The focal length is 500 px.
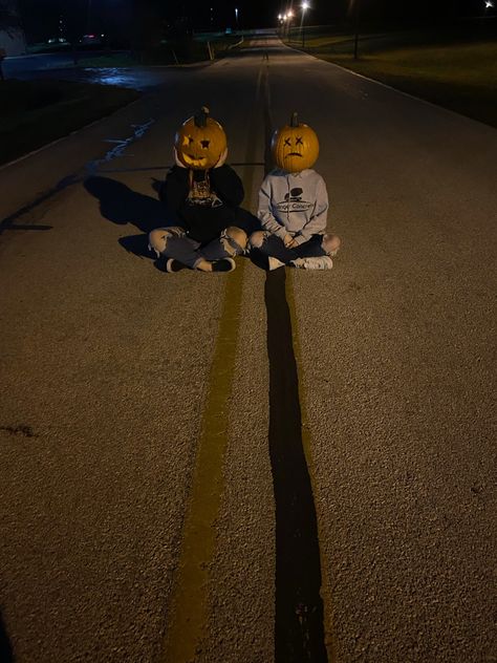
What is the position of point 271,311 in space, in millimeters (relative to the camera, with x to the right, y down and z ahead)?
(191, -173, 4230)

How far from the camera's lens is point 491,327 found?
390 centimetres

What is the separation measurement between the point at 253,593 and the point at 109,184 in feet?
24.9

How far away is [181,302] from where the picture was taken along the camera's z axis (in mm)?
4430

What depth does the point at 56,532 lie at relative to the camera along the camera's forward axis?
2.35 metres

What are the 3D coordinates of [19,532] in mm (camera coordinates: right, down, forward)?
(-1082, 948, 2363)

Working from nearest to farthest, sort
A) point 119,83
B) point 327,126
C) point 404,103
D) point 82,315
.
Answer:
point 82,315 → point 327,126 → point 404,103 → point 119,83

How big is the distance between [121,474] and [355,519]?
122 cm

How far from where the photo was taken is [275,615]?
6.50 feet

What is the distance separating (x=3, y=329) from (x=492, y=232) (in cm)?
527

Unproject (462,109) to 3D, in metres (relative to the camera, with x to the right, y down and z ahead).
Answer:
(6.58, -6.80, 15.35)

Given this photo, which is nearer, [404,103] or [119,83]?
[404,103]

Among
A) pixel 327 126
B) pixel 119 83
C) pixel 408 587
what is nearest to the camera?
pixel 408 587

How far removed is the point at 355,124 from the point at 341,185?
6.60 meters

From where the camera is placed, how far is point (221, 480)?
2596 mm

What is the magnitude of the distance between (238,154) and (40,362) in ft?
24.9

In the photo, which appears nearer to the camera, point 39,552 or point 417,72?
point 39,552

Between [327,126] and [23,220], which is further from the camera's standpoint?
[327,126]

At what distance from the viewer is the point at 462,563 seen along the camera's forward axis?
85.6 inches

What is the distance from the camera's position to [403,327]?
393 centimetres

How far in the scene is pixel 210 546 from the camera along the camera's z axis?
227cm

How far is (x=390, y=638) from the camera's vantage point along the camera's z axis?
1912mm

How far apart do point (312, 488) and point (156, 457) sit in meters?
0.86
